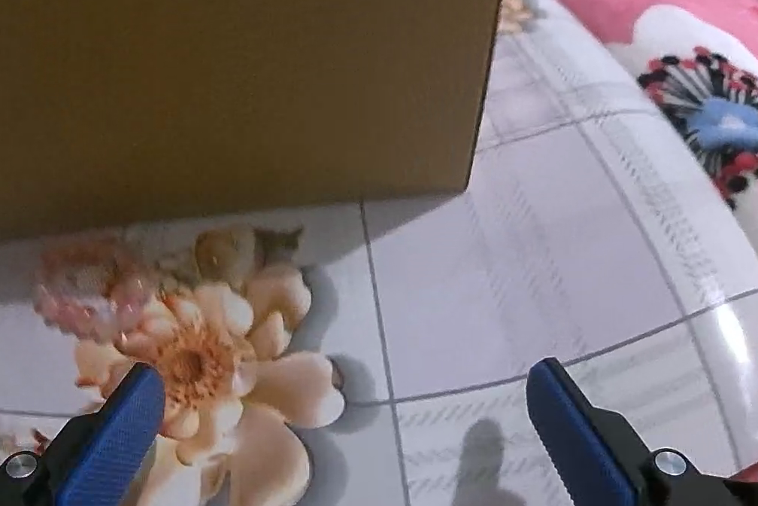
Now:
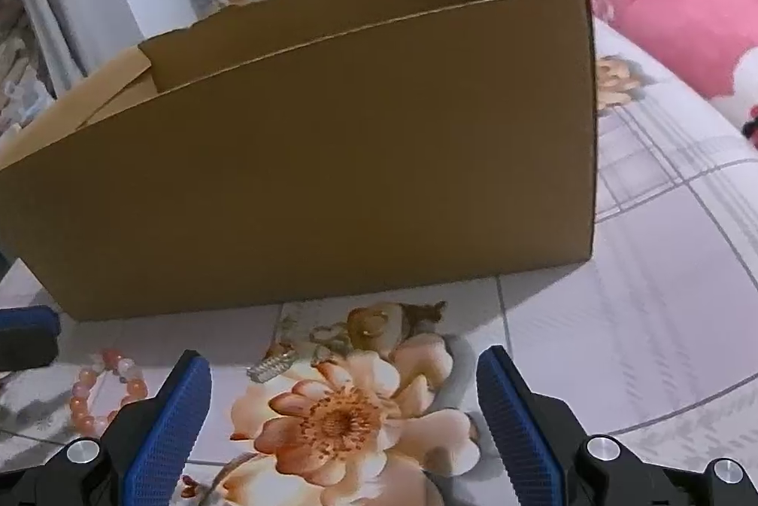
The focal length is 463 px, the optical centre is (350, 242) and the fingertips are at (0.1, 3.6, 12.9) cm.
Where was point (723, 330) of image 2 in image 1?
[609, 283]
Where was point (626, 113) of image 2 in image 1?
[515, 43]
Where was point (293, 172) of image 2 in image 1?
[149, 81]
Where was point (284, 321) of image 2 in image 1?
[128, 247]
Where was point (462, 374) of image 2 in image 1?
[321, 311]
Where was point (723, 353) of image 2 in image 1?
[609, 308]
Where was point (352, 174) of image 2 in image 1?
[216, 84]
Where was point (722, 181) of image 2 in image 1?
[615, 128]
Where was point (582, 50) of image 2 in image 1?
out of view
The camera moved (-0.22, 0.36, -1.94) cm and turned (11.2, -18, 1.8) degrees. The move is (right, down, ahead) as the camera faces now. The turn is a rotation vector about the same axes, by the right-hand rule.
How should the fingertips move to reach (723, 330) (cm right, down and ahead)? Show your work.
Match in image 1: (609, 283)
Lens distortion: too large to triangulate
Depth ≈ 11.7 cm
Right of the camera ≈ 12.7 cm
Down from the camera ≈ 3.0 cm
Offset = (right, down, depth) − fingertips = (12.7, 3.0, 11.7) − (0.1, 3.6, 12.9) = (12.6, -0.6, -1.2) cm
Between the fingers? no
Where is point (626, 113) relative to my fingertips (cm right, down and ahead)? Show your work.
Match in image 1: (515, 43)
Lens distortion: too large to triangulate
Depth ≈ 22.1 cm
Right of the camera ≈ 15.6 cm
Down from the camera ≈ -7.3 cm
Offset = (right, down, depth) − fingertips = (15.6, -7.3, 22.1) − (0.1, 3.6, 12.9) = (15.5, -10.9, 9.2) cm
Between the fingers? no
